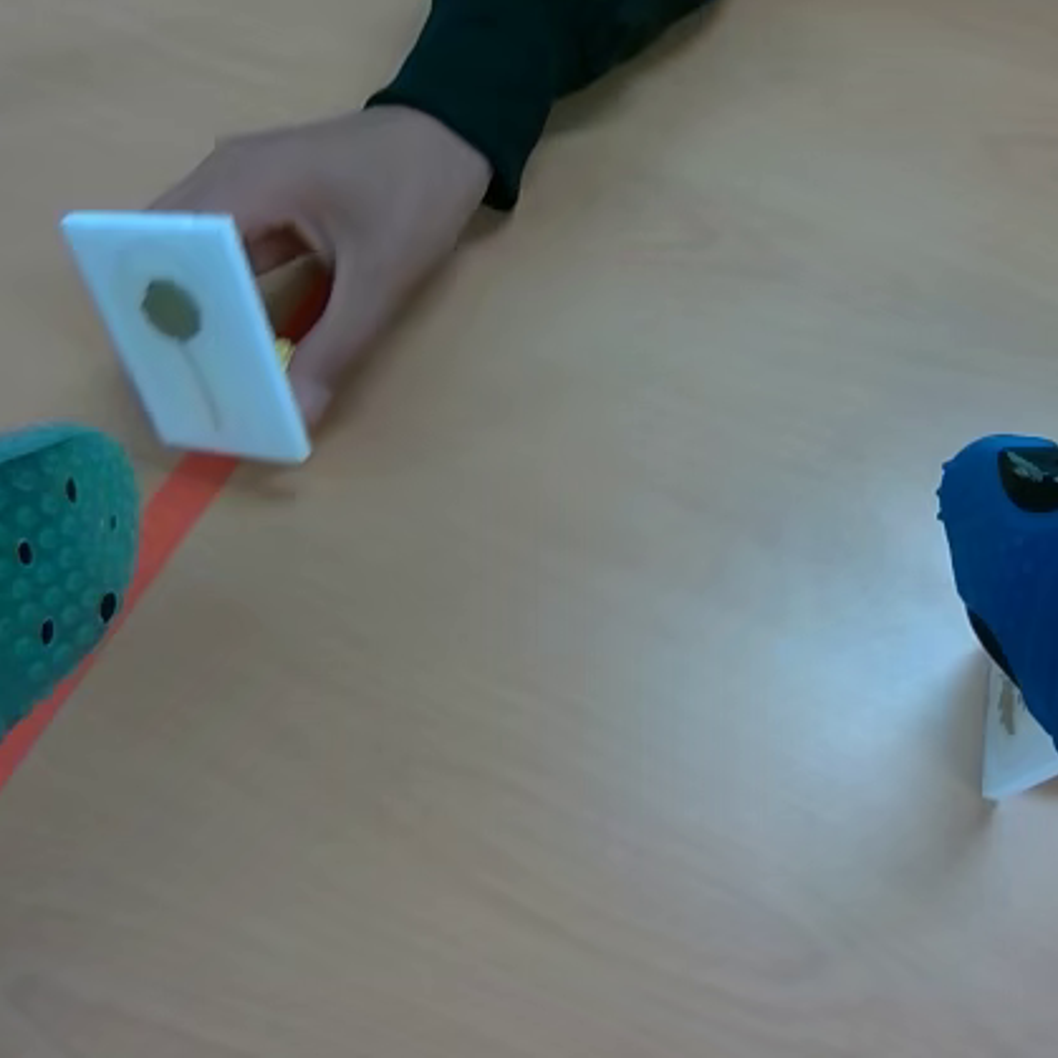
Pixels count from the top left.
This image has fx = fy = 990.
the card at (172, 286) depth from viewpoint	30.0 centimetres
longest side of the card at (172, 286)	8.7 centimetres
